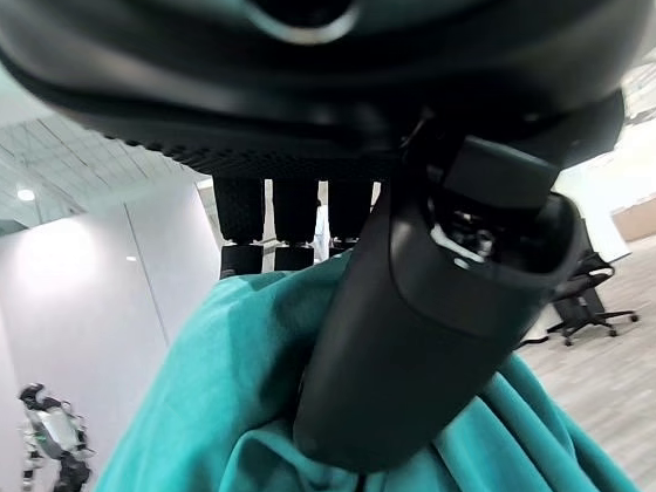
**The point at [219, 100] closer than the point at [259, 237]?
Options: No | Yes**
Yes

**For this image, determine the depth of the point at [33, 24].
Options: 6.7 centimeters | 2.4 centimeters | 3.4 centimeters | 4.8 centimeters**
4.8 centimeters

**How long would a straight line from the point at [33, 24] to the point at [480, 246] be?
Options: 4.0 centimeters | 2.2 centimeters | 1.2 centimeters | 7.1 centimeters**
7.1 centimeters

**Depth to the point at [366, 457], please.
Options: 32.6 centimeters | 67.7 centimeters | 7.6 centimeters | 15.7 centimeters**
7.6 centimeters

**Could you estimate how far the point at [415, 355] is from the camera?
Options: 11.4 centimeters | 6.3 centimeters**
6.3 centimeters

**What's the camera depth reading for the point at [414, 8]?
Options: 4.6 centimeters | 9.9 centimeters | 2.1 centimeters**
4.6 centimeters

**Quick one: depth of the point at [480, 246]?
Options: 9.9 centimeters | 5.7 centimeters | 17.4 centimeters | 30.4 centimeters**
5.7 centimeters

